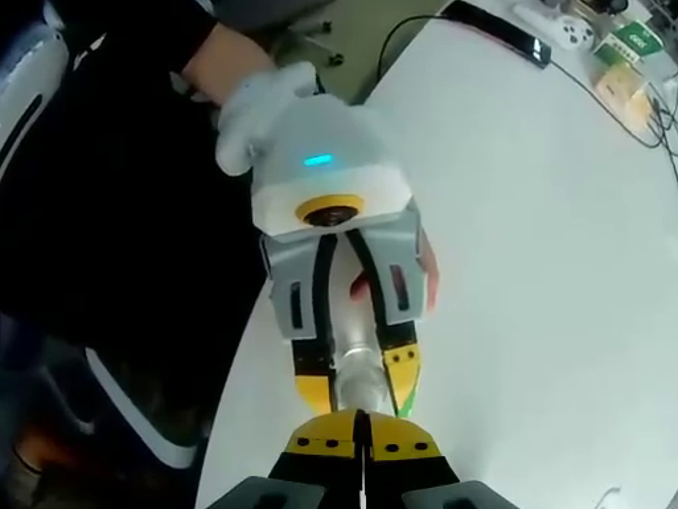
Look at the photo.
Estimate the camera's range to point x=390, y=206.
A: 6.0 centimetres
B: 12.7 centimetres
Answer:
B
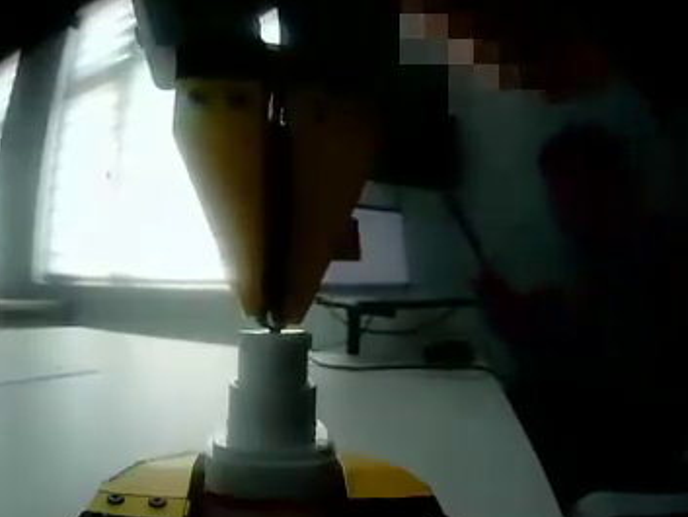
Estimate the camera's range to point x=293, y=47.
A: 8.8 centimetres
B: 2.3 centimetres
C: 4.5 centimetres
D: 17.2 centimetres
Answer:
A
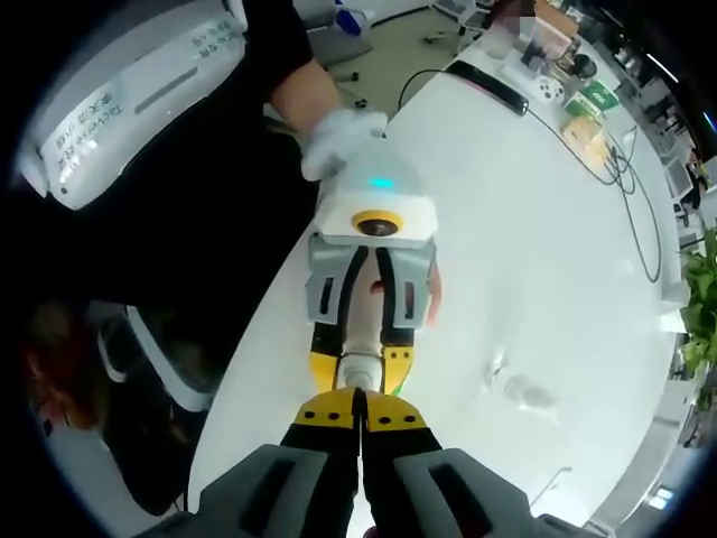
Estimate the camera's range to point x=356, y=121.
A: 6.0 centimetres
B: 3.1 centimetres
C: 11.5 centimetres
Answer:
C
